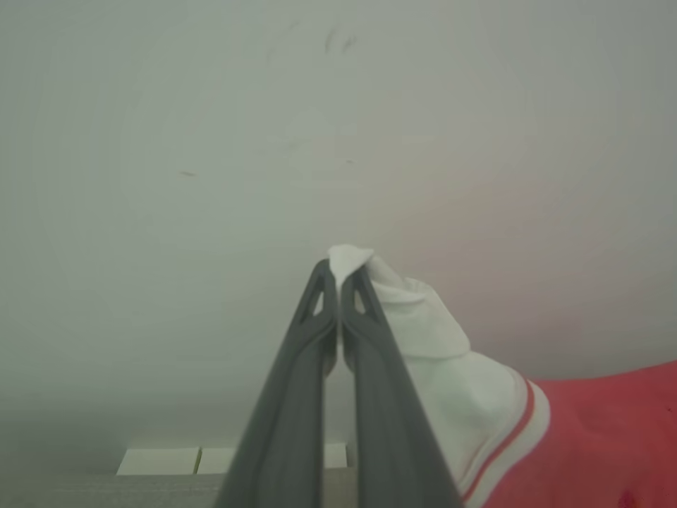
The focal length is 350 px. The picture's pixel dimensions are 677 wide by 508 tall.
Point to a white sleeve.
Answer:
[427, 332]

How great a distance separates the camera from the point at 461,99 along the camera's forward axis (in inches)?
9.14

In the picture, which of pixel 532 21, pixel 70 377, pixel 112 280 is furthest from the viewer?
pixel 70 377

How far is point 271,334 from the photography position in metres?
0.329

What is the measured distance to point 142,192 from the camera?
0.882 feet

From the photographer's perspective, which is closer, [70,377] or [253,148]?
[253,148]

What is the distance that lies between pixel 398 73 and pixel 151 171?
0.634ft

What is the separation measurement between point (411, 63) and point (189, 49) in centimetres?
14.7

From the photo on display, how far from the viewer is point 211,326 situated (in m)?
0.326

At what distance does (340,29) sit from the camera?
215 mm

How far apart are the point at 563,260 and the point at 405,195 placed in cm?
15.4

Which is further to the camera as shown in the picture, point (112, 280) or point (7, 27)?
point (112, 280)

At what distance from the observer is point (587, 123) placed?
236 mm

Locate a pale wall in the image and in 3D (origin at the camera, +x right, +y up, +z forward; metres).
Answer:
(258, 141), at (-0.058, 0.081, 0.249)

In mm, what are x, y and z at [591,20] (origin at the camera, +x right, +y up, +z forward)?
(167, 154, 207)

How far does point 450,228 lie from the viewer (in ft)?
0.906

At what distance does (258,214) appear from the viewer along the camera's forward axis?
27.4 cm

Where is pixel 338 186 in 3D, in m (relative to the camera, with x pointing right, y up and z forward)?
(0.000, 0.052, 0.263)

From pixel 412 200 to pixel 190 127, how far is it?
0.171 m
